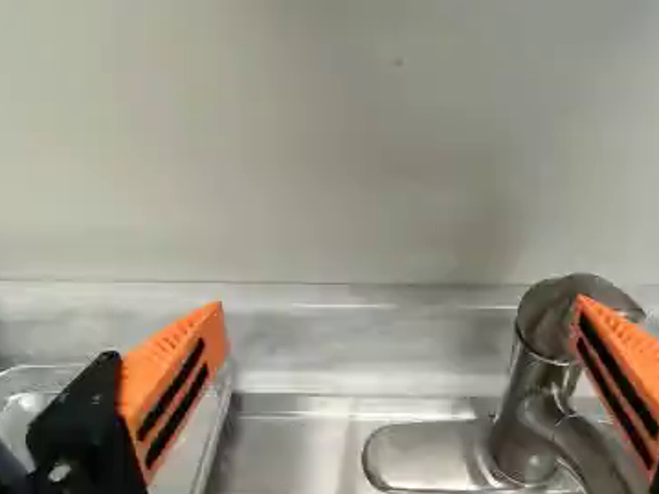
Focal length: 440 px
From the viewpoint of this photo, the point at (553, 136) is 28.9 centimeters away.
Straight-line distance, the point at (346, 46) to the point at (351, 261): 18.6 centimeters.
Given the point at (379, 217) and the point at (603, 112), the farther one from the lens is the point at (379, 217).
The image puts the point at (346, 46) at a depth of 27.3 centimeters.
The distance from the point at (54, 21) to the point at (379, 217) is 25.4 centimeters.
